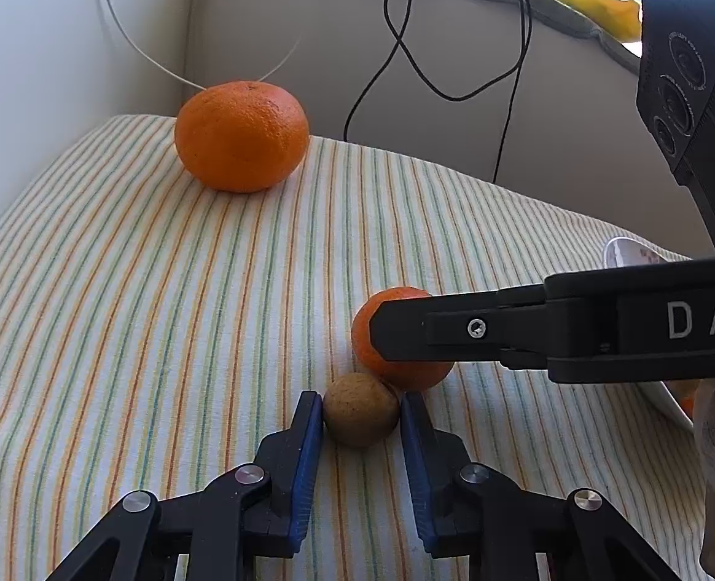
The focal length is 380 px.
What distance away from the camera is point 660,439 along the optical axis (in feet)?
0.49

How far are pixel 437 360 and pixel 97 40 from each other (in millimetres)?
300

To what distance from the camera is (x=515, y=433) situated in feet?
0.45

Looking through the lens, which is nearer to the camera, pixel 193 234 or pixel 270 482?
pixel 270 482

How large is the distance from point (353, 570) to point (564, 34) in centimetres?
51.7

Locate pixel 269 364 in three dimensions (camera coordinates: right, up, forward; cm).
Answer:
(-3.1, -2.6, 13.1)

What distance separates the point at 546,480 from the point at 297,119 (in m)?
0.20

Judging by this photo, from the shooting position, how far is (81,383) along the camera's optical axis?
0.342 feet

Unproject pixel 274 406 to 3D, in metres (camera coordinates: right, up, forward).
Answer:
(-0.028, -0.039, 0.121)

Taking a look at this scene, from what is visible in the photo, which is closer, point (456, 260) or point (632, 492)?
point (632, 492)

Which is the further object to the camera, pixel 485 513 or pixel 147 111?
pixel 147 111

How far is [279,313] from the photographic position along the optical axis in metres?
0.15

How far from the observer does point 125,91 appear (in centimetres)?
24.7

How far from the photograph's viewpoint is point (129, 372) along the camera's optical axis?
0.11m

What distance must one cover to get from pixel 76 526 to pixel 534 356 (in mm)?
134

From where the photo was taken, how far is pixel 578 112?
398 millimetres

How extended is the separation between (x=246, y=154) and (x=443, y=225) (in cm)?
11.5

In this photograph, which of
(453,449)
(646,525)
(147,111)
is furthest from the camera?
(147,111)

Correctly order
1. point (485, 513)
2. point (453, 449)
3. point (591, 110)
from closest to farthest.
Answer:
point (485, 513) → point (453, 449) → point (591, 110)

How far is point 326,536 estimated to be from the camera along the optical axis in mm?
95

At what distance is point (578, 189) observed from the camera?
48.7 cm

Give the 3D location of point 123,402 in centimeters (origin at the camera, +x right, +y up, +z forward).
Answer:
(-7.9, -3.7, 10.6)

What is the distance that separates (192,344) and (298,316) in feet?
0.14
